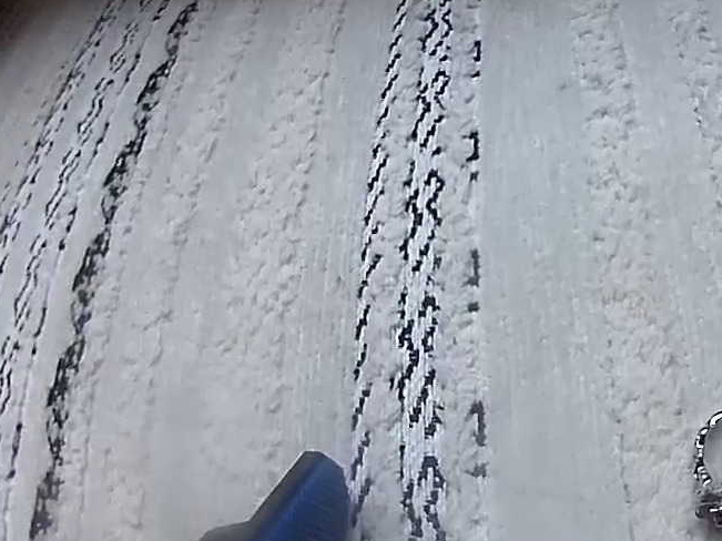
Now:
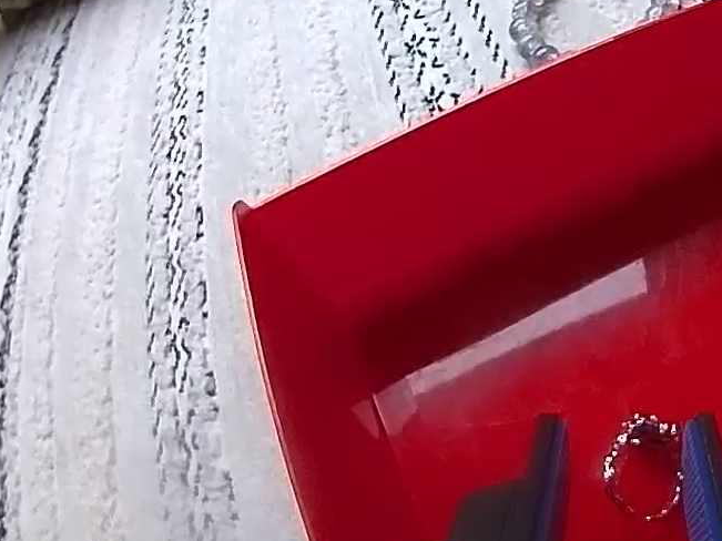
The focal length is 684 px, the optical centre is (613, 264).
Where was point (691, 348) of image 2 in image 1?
out of view
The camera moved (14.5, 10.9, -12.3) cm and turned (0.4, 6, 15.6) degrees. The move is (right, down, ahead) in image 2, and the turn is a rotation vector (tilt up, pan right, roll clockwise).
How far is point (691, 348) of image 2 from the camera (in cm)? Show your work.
Match in image 1: out of view, so can't triangulate
Depth by eye ~ 16.9 cm
